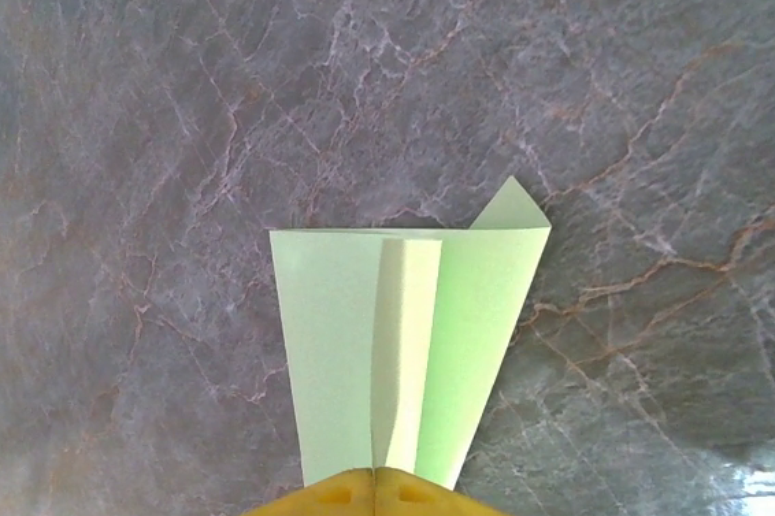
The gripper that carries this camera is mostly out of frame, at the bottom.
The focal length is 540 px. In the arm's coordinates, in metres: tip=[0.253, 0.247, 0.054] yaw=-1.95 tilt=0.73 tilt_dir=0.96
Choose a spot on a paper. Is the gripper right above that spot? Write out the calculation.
Paper: pixel (397, 318)
Spot straight below the gripper: (491, 411)
Gap right in the image ≈ -0.020 m
Gap up in the image ≈ 0.021 m
Image right, in the arm's axes = (cos(yaw), sin(yaw)) = (cos(-1.95), sin(-1.95)) = (-0.370, -0.929)
Image up, in the arm's axes = (-sin(yaw), cos(yaw)) = (0.929, -0.370)
Move = gap right · image right + gap up · image up = -0.020 · (-0.370, -0.929) + 0.021 · (0.929, -0.370) = (0.027, 0.011) m
Target = tip + move = (0.253, 0.247) + (0.027, 0.011) = (0.280, 0.258) m
Distance to move = √(0.027² + 0.011²) = 0.029 m
Lined up (within 0.02 m)? 0.029 ≥ 0.02, so no
